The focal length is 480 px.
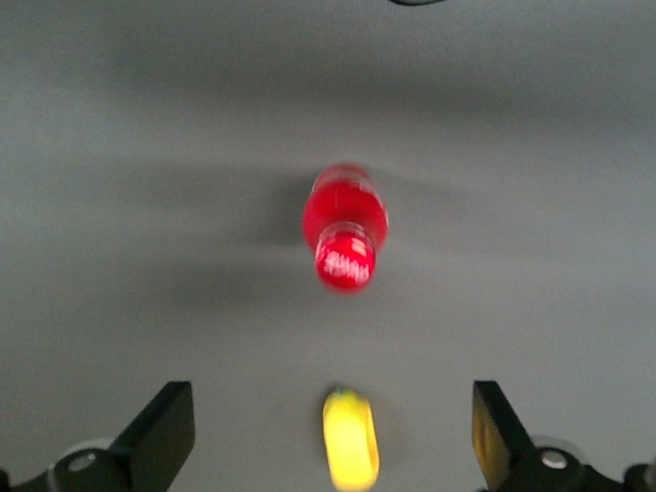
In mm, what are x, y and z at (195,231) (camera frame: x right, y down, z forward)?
(-106, -12, 390)

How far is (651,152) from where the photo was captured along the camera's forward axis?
1.192 feet

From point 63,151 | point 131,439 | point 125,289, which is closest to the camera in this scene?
point 131,439

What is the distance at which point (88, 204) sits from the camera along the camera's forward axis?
38.6cm

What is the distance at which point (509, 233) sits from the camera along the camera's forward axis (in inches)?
15.13

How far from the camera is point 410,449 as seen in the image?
0.442 metres

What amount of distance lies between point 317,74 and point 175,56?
0.106 metres

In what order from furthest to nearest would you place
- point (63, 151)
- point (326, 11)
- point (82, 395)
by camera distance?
point (82, 395)
point (63, 151)
point (326, 11)

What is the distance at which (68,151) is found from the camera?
0.376 meters

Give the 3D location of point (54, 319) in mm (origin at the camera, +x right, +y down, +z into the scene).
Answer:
(-229, 62, 414)

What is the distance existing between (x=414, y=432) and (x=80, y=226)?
0.338 metres

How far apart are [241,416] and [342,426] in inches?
3.89

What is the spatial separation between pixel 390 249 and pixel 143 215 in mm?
200

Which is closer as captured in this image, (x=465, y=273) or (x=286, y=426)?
(x=465, y=273)

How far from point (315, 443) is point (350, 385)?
6.8cm

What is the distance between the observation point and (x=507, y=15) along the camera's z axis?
1.116 ft

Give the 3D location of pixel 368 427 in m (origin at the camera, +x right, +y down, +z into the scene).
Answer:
(0.035, 0.154, 0.409)

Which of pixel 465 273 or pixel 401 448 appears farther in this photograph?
pixel 401 448

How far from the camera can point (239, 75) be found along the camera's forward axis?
35.7 centimetres

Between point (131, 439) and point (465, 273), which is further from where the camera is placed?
point (465, 273)

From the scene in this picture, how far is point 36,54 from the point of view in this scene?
14.06 inches

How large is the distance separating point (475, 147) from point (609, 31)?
13.3 cm

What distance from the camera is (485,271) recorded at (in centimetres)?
39.4
